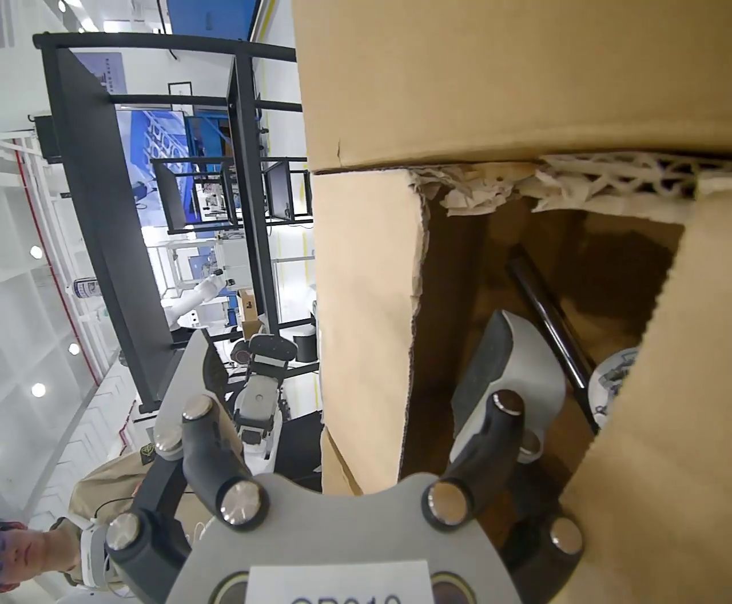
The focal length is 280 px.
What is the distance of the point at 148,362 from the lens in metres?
0.649

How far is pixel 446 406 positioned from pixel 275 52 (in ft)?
2.110

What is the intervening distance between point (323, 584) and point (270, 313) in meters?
0.684

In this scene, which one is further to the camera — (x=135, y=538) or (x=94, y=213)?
(x=94, y=213)

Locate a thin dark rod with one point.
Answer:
(549, 321)

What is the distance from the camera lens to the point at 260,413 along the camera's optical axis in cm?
32.0

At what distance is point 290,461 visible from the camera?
2.557ft

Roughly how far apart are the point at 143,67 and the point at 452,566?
3649mm

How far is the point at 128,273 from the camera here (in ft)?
2.043

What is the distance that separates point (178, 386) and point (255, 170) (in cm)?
59.9

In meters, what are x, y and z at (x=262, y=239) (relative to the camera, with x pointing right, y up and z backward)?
(-0.234, 0.110, -0.631)

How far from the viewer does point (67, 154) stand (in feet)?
1.472

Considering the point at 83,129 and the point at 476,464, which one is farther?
the point at 83,129

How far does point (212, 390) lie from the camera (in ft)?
0.309

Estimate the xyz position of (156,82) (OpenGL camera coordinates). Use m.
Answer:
(-1.907, 1.863, -2.360)

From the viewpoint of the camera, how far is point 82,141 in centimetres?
48.5

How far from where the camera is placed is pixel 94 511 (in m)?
0.638

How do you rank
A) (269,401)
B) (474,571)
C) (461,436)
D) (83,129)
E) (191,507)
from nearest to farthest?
(474,571), (461,436), (269,401), (83,129), (191,507)
